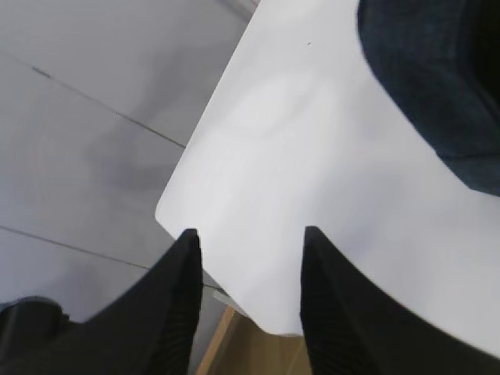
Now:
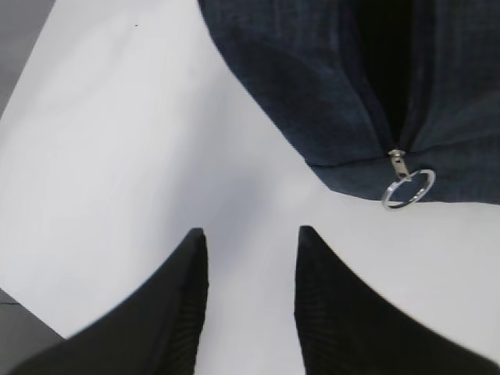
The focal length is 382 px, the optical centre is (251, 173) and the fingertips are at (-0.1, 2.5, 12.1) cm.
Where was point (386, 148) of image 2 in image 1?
out of view
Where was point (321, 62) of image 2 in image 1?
[442, 68]
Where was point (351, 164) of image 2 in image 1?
[477, 157]
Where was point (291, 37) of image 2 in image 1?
[419, 51]
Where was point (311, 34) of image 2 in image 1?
[435, 48]
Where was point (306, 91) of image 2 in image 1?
[433, 92]
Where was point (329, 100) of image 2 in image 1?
[452, 99]
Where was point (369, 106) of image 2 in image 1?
[486, 103]
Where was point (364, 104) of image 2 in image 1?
[482, 101]
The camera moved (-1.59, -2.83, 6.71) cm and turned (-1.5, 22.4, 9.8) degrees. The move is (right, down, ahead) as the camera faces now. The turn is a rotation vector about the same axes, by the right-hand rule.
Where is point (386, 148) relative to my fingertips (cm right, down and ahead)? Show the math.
In image 1: out of view, so can't triangulate
Depth ≈ 17.2 cm
Right of the camera = (x − centre x) × depth / focal length = (386 − 251) × 17.2 / 382 = 6.1 cm
Down from the camera = (y − centre y) × depth / focal length = (148 − 173) × 17.2 / 382 = -1.1 cm
Offset = (right, down, depth) − fingertips = (6.1, -1.1, 17.2) − (-0.1, 2.5, 12.1) = (6.2, -3.6, 5.1) cm
Would the fingertips close on that exact spot? no
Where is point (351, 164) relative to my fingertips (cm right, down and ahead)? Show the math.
In image 1: (477, 157)
Lens distortion: small
With the camera's turn undone = (477, 157) rotated by (1.5, -22.4, -9.8) degrees = (301, 128)
Shift in x = 301 − 351 = -50 px
Pixels from centre = 301 − 251 = 50 px
Depth = (focal length × move right − pixels from centre × move ahead) / shift = (382 × (-1.59) − 50 × 6.71) / (-50) = (-607.38 − 335.5) / (-50) = -942.88 / (-50) = 18.9 cm
Right of the camera = (x − centre x) × depth / focal length = (351 − 251) × 18.9 / 382 = 4.9 cm
Down from the camera = (y − centre y) × depth / focal length = (164 − 173) × 18.9 / 382 = -0.4 cm
Offset = (right, down, depth) − fingertips = (4.9, -0.4, 18.9) − (-0.1, 2.5, 12.1) = (5.0, -2.9, 6.8) cm
Would the fingertips close on that exact spot? no
